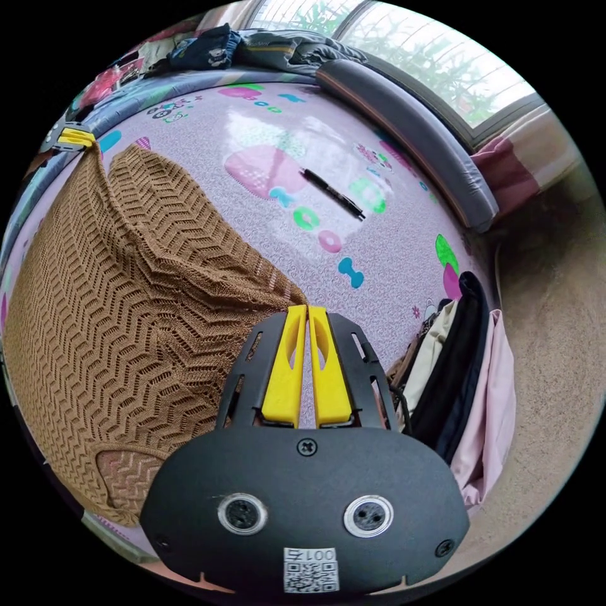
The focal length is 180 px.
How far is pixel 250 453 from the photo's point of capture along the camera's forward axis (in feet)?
0.134

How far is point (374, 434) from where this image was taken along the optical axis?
0.045 meters
